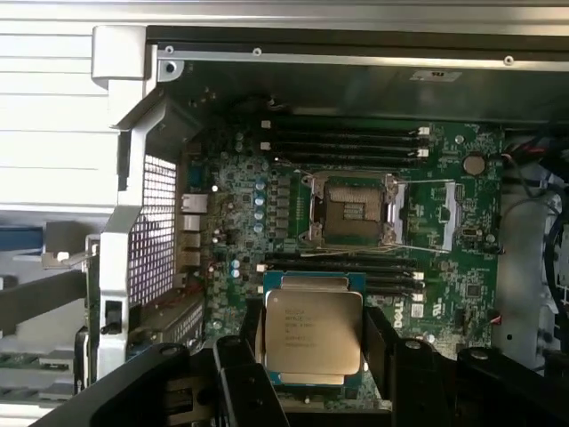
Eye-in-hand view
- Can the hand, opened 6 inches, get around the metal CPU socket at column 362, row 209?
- Yes.
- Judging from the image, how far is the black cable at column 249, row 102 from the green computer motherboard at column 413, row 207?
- About 7.4 inches.
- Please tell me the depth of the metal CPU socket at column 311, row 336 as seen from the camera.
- About 5.3 inches.
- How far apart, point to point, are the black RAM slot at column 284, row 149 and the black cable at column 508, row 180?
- About 9.0 inches.
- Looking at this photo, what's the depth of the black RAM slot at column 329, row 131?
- About 13.5 inches.
